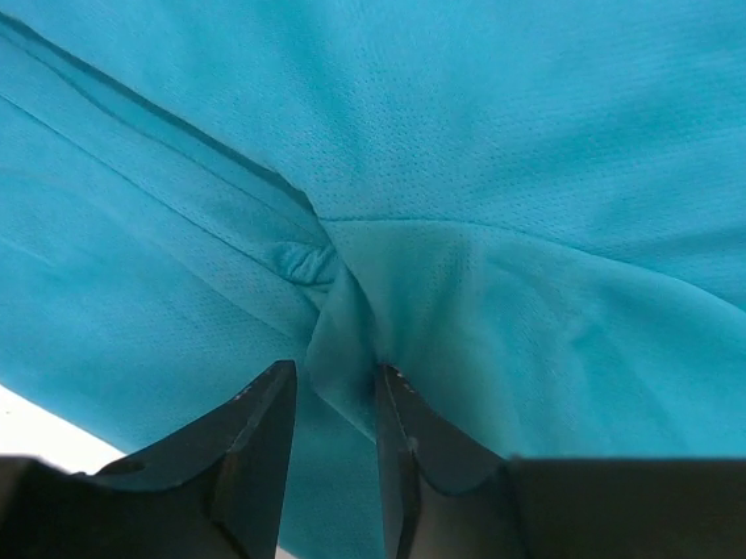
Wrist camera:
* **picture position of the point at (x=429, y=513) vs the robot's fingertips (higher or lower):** lower
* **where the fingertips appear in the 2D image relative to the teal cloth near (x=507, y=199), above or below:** below
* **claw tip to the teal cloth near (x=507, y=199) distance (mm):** 69
